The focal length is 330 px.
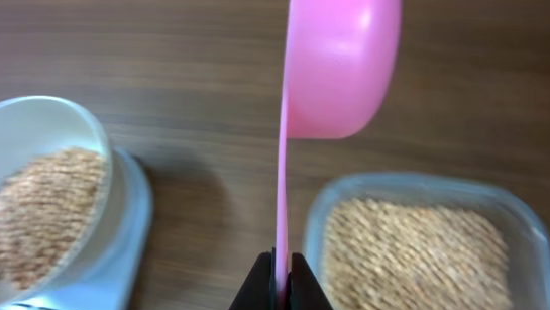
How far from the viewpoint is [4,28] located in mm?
475

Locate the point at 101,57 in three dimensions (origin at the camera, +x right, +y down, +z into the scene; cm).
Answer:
(-22.7, -12.8, 42.9)

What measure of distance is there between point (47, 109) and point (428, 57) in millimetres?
385

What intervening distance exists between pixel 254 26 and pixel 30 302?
0.371 m

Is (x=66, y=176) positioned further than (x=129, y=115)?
No

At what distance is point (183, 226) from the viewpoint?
1.073 feet

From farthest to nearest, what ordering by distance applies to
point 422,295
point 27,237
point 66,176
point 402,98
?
point 402,98 → point 66,176 → point 27,237 → point 422,295

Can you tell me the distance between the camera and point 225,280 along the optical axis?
0.303m

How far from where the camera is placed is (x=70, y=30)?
456mm

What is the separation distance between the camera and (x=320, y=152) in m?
0.337

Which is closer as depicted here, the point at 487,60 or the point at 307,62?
the point at 307,62

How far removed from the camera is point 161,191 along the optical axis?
13.55 inches

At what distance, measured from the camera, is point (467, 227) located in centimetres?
25.4

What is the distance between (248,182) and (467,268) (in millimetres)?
204

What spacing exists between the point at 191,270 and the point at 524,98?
37.7 centimetres

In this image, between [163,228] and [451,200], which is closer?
[451,200]

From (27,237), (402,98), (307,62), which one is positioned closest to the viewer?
(307,62)

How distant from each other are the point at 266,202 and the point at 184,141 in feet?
0.384

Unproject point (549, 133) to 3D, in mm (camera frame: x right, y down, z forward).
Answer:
(270, -21, 313)

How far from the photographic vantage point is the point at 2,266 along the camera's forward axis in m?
0.275

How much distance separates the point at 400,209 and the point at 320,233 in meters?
0.072

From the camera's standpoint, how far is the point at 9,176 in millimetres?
313

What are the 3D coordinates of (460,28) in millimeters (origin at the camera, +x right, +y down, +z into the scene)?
(217, -148, 372)
